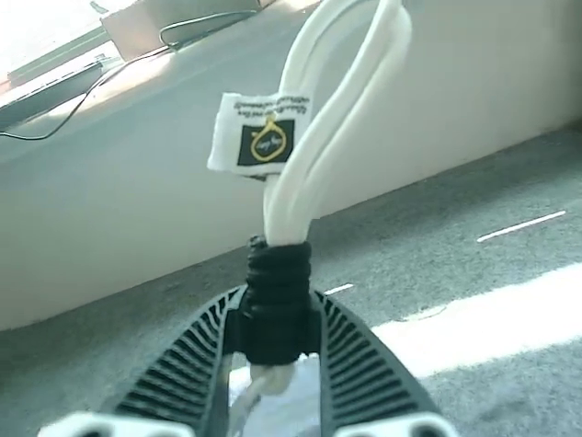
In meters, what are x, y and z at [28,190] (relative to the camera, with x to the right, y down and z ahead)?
(-0.351, -0.037, 0.565)

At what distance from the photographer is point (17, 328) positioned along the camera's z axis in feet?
2.241

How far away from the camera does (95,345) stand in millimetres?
545

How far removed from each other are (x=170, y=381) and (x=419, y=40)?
479 mm

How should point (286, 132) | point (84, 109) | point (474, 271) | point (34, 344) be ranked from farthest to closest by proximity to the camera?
point (34, 344)
point (84, 109)
point (474, 271)
point (286, 132)

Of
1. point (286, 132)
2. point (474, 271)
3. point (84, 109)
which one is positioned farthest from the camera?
point (84, 109)

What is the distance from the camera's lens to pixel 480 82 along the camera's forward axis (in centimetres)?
49.7

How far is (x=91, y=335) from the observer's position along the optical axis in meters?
0.569

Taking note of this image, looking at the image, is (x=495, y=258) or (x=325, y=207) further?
(x=325, y=207)

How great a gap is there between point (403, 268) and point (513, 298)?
106 millimetres

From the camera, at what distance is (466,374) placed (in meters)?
0.305

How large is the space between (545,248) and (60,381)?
1.825 ft

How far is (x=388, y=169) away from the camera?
1.815ft

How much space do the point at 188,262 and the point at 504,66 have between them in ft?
1.628

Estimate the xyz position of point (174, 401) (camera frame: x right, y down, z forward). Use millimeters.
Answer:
(-24, 37, 85)

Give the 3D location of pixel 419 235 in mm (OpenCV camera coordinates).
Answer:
(139, 19, 443)

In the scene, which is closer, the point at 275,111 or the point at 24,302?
the point at 275,111

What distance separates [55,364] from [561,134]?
688 mm

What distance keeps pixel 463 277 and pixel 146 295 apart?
422mm

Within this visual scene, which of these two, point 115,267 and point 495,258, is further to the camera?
point 115,267

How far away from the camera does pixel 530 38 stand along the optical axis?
0.474 metres

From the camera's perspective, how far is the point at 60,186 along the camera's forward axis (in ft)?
1.844

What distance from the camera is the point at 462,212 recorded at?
442 millimetres
